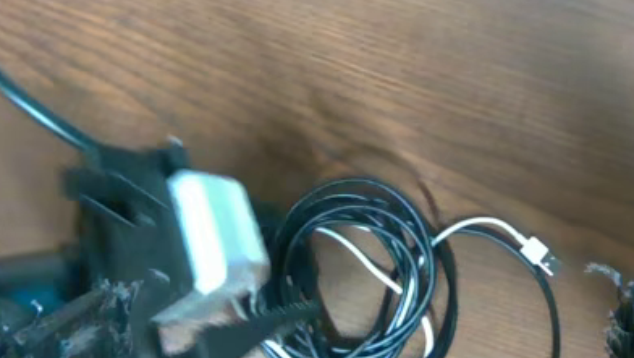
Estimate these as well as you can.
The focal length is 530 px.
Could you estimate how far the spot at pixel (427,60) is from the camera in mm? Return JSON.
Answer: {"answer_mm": 401}
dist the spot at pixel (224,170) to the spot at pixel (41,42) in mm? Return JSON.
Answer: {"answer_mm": 188}
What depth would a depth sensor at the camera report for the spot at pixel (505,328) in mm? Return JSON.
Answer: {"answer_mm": 339}
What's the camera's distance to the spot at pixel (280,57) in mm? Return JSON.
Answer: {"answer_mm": 410}
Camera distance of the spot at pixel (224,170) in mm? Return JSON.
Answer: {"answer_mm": 385}
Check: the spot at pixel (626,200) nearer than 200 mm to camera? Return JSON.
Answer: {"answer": false}
